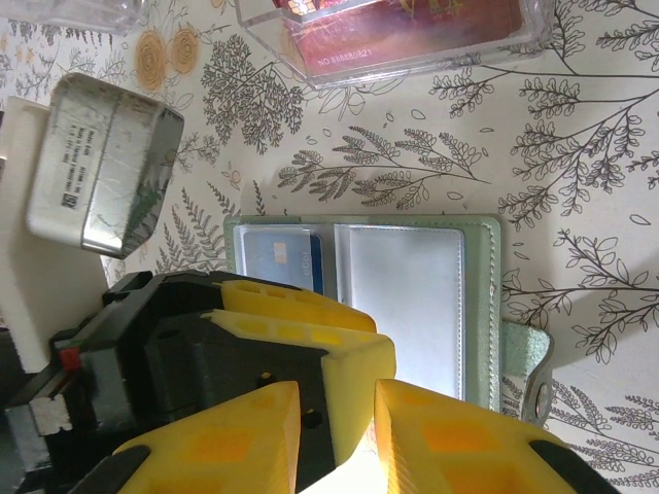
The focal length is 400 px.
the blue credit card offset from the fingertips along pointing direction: 11.9 centimetres
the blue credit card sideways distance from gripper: left 2.6 centimetres
